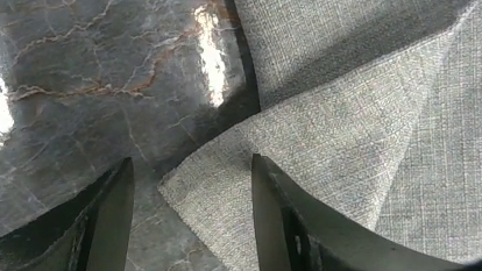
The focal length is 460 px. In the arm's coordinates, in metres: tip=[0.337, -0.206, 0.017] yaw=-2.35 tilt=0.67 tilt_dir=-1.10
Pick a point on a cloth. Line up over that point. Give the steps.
Cloth: pixel (401, 16)
Where the gripper would land: (188, 164)
Offset right in the picture ~ 0.070 m
Offset up in the picture ~ 0.048 m
Picture right, in the arm's axes = (cos(yaw), sin(yaw)) = (cos(-2.35), sin(-2.35)) = (-0.703, -0.711)
Picture up, in the arm's axes = (-sin(yaw), cos(yaw)) = (0.711, -0.703)
Move = offset right * picture right + offset up * picture up = 0.070 * (-0.703, -0.711) + 0.048 * (0.711, -0.703) = (-0.015, -0.084) m
Goal = tip + move = (0.337, -0.206) + (-0.015, -0.084) = (0.322, -0.290) m
Distance to move = sqrt((-0.015)**2 + (-0.084)**2) = 0.085 m
Lined up already (within 0.02 m)? 0.085 >= 0.02, so no
